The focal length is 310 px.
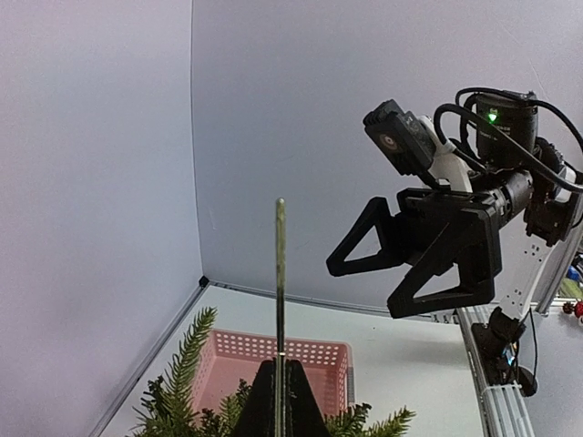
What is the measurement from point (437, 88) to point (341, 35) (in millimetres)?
234

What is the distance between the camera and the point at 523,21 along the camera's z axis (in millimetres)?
446

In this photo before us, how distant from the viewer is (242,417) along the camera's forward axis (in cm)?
6.1

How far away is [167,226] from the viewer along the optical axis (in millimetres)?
681

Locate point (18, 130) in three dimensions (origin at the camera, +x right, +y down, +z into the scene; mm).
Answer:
(-331, -104, 280)

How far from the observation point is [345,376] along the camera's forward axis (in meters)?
0.51

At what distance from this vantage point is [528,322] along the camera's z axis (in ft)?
2.17

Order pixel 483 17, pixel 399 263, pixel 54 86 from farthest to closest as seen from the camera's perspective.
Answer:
1. pixel 483 17
2. pixel 54 86
3. pixel 399 263

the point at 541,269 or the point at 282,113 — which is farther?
the point at 282,113

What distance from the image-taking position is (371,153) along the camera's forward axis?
659 millimetres

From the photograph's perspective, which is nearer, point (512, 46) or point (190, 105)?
point (512, 46)

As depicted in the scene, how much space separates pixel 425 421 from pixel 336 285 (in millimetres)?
428

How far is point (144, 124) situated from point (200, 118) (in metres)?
0.19

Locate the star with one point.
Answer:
[281, 273]

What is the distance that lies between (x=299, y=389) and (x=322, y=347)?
1.808 ft

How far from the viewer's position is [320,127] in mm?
662

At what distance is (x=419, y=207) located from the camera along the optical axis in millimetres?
226

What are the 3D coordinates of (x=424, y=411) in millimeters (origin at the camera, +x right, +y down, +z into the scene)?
(279, 390, 483)
